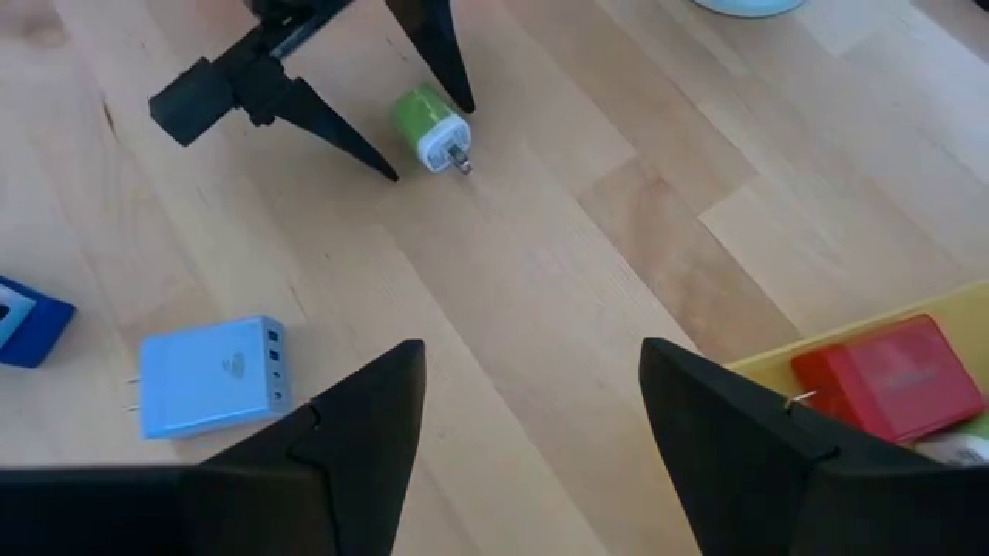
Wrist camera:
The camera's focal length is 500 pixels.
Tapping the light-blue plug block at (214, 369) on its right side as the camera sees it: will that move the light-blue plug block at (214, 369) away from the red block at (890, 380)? Yes
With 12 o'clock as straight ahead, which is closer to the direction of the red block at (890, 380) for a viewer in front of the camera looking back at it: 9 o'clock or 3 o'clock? 9 o'clock
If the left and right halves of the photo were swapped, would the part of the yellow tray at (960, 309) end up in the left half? Yes
